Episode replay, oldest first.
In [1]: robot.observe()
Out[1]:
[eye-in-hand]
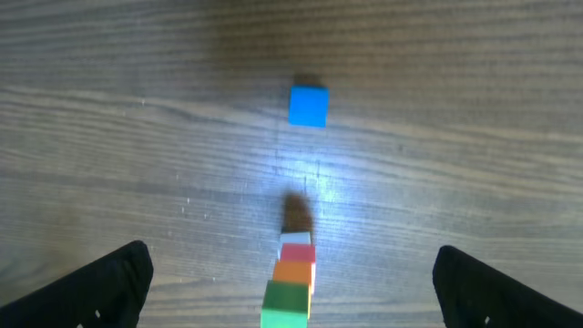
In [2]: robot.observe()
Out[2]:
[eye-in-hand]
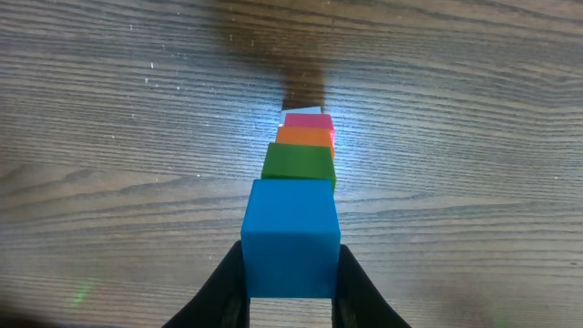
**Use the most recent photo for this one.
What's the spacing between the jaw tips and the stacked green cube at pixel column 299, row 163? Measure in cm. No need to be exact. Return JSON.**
{"value_cm": 3}

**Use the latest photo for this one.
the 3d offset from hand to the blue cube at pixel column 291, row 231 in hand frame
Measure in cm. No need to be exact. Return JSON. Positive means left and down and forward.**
{"left_cm": 0, "down_cm": -2, "forward_cm": -1}

